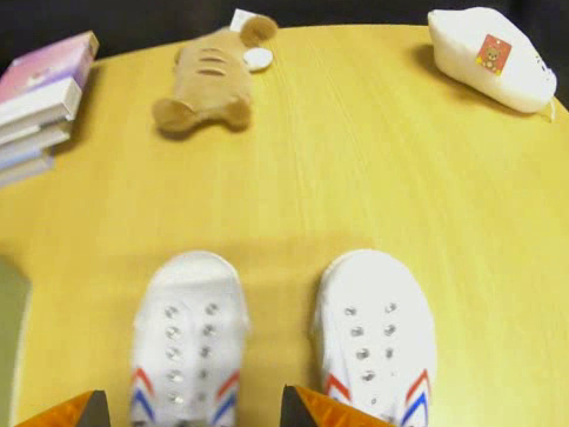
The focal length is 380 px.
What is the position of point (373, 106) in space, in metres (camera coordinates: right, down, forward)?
(0.113, -0.149, 0.450)

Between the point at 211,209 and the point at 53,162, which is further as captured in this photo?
the point at 53,162

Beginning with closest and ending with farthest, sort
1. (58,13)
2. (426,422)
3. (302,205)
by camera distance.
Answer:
(426,422) → (302,205) → (58,13)

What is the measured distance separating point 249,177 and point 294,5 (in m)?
0.45

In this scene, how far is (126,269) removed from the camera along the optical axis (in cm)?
34.1

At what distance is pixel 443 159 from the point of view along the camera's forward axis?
1.252 ft

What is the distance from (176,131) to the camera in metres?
0.46

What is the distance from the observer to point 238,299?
0.28m

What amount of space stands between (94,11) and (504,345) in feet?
2.67

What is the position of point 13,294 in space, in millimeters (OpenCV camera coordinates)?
(-259, 89, 299)

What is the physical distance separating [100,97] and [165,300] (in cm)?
46.2

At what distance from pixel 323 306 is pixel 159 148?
11.92 inches

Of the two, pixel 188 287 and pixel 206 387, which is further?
pixel 188 287

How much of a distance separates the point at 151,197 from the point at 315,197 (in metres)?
0.17

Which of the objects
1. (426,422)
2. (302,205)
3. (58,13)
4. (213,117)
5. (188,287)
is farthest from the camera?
(58,13)

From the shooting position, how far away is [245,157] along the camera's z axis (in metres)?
0.41

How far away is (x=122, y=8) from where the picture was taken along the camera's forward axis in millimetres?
573

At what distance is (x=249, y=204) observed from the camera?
373 millimetres

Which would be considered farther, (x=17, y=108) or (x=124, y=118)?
(x=124, y=118)

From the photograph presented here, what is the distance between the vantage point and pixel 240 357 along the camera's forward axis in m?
0.25

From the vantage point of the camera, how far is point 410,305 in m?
0.26

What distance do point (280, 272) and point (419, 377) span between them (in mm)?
153

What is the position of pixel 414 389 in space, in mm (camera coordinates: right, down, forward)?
(92, 126, 218)
